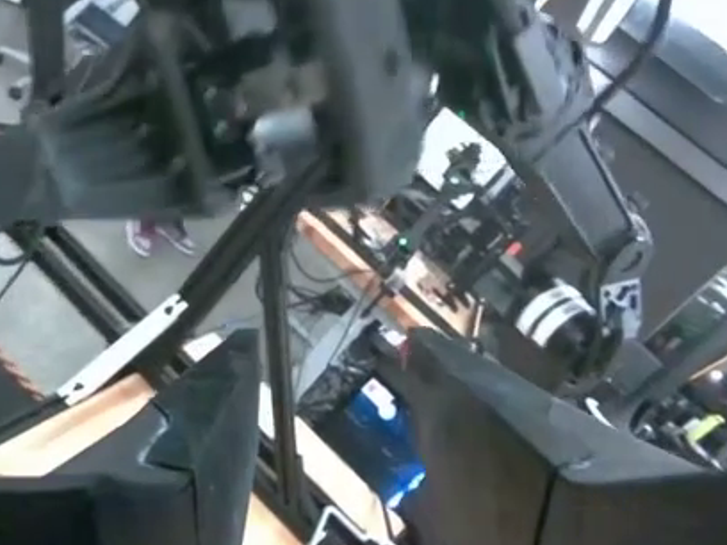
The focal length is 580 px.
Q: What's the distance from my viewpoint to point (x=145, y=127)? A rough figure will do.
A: about 17 centimetres
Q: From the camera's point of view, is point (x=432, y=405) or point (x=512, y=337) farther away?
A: point (x=512, y=337)
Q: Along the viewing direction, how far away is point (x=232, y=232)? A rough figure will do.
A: about 61 centimetres
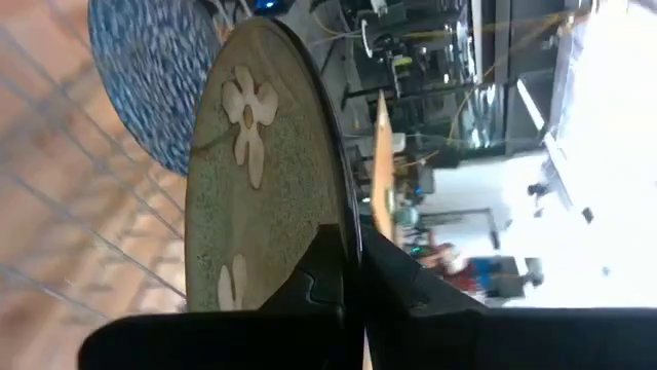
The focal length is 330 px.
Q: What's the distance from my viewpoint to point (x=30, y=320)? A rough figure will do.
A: about 33 centimetres
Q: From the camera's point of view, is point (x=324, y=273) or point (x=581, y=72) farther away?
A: point (x=581, y=72)
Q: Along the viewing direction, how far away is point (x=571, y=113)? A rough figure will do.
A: about 395 centimetres
